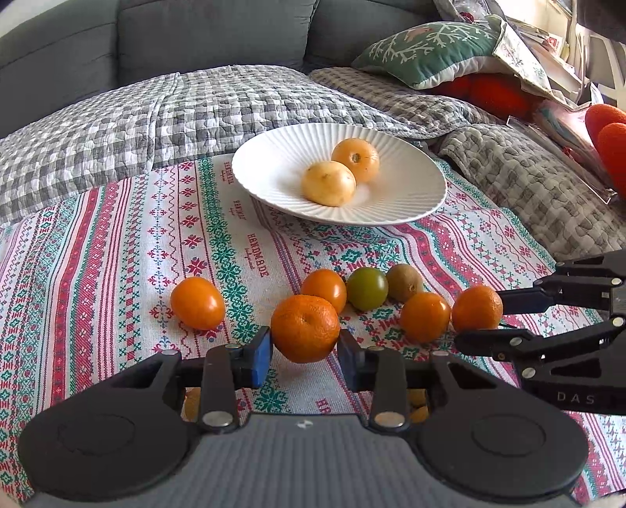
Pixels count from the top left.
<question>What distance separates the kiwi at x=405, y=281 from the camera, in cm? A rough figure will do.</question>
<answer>20 cm</answer>
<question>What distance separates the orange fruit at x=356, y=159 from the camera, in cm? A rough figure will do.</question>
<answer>28 cm</answer>
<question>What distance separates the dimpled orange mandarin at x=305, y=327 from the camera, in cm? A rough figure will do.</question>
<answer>14 cm</answer>
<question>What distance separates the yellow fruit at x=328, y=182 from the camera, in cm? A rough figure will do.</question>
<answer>25 cm</answer>
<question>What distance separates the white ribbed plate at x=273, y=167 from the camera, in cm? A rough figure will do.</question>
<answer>29 cm</answer>
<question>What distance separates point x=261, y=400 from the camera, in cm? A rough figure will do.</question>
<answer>15 cm</answer>
